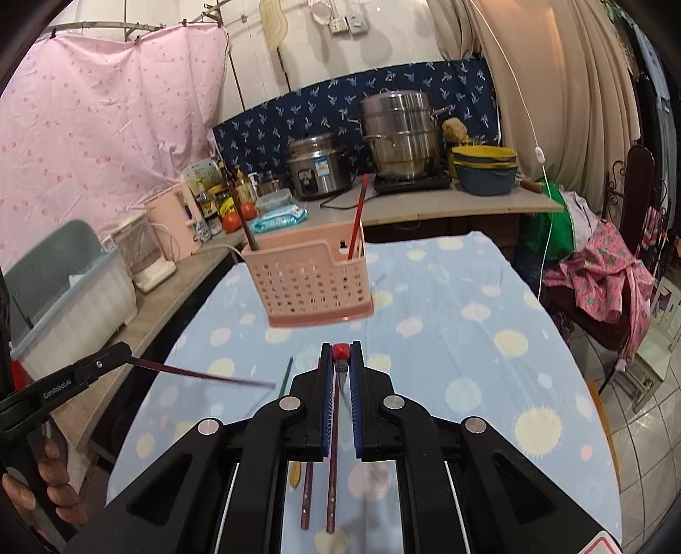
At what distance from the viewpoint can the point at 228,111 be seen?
3.818 feet

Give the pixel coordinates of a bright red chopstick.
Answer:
(341, 350)

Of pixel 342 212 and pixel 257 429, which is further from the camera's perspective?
pixel 342 212

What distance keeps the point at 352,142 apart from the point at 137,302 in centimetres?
111.7

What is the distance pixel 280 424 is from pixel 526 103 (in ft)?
4.326

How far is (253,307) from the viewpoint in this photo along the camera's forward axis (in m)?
0.515

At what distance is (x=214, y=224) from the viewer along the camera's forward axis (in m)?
1.000

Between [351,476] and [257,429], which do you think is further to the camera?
[351,476]

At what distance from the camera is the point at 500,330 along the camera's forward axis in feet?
1.101

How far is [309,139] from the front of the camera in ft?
2.985

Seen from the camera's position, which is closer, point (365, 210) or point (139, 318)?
point (139, 318)

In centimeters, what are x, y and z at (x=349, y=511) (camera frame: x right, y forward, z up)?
(0.7, 19.1, -22.3)

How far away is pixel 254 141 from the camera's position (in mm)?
1186

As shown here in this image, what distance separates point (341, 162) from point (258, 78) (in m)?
0.767

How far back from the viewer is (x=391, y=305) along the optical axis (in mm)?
443

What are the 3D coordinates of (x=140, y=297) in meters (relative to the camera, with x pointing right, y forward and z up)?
(-0.605, 0.620, -0.032)

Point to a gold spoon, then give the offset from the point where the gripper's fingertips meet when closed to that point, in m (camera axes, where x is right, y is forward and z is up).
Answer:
(295, 475), offset (-0.053, 0.102, -0.170)

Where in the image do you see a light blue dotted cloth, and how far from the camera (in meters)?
[468,341], 0.337 meters

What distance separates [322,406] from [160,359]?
1.900 feet

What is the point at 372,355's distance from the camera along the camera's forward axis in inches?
14.23
